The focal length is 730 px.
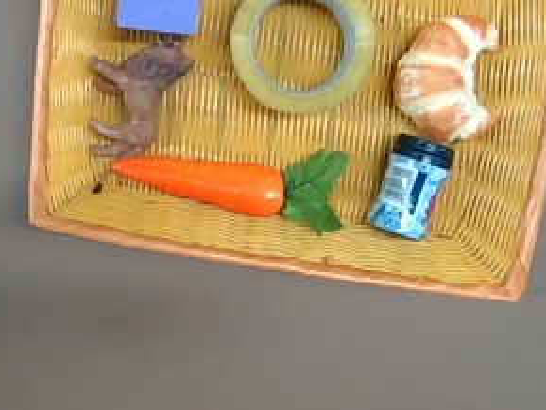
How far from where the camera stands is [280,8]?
605 millimetres

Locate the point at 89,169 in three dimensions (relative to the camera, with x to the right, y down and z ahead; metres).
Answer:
(-0.153, -0.030, 0.600)

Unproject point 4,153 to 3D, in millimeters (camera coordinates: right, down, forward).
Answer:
(-229, -44, 607)

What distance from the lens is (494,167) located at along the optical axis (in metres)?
0.615

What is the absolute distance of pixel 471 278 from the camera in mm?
595

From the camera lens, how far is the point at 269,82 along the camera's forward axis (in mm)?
572

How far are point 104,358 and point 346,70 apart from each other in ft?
1.053

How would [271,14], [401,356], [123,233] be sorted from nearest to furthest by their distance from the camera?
1. [123,233]
2. [271,14]
3. [401,356]

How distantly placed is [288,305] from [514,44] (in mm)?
284

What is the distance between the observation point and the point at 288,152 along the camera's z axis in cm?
62.0

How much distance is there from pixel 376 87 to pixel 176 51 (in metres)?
0.169

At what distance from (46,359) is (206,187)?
21.3cm

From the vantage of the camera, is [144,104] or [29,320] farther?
[29,320]

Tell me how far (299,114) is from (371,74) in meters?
0.068

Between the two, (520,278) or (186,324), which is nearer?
(520,278)

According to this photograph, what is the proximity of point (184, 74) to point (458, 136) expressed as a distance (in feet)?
0.749

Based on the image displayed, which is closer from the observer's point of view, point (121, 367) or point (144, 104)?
point (144, 104)

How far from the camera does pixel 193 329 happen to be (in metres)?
0.637

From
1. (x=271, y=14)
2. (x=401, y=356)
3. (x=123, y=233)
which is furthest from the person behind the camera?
(x=401, y=356)

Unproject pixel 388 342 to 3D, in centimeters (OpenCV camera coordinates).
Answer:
(9.9, 12.0, 64.7)

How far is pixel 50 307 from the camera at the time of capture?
0.627 meters

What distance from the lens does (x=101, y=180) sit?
606mm

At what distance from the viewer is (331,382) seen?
650 mm
